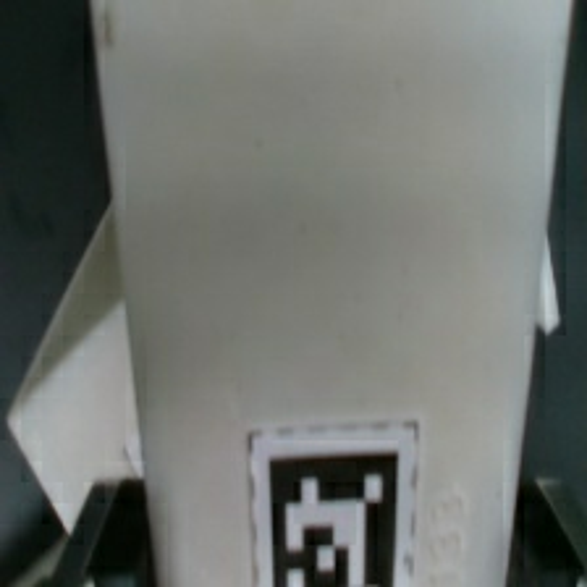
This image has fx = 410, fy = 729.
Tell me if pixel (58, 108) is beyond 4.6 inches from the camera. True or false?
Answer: True
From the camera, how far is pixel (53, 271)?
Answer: The camera is 8.6 inches from pixel (53, 271).
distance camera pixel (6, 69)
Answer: 7.7 inches or so.
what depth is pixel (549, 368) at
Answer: 10.9 inches or so.
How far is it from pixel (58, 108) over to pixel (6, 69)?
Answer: Estimated: 1.0 inches.
